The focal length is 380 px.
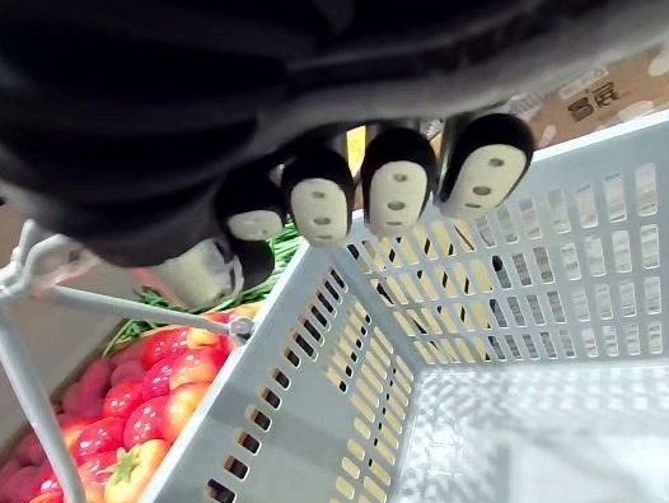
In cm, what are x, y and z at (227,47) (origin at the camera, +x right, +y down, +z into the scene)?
(-1.5, -2.8, 5.2)

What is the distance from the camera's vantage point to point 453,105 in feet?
0.216

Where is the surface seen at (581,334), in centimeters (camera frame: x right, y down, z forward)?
(18.5, 6.2, 29.3)

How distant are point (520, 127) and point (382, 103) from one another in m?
0.039

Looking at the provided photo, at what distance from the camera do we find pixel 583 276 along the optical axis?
26.1 centimetres

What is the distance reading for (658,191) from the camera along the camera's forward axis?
211mm

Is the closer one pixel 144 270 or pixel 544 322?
pixel 144 270

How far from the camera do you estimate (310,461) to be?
0.254 metres

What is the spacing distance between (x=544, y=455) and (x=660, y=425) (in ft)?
0.270

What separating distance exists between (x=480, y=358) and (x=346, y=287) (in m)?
0.142

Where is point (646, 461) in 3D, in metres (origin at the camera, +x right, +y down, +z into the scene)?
(0.215, 0.145, 0.269)

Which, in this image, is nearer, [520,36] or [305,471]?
[520,36]

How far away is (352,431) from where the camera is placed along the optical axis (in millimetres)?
292

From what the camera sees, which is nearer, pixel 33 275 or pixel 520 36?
pixel 520 36

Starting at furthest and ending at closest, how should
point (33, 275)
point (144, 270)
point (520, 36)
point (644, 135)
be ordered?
point (644, 135)
point (33, 275)
point (144, 270)
point (520, 36)

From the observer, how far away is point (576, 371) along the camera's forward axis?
309 mm

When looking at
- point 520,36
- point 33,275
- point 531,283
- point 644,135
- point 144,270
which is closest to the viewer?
point 520,36

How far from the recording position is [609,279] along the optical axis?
0.837 feet

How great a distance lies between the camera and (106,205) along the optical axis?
0.214ft

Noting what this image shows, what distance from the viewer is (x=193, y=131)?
0.198 feet

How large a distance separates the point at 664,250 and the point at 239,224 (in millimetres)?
252

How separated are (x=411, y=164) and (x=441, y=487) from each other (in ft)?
1.010

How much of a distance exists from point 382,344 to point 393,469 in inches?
3.94
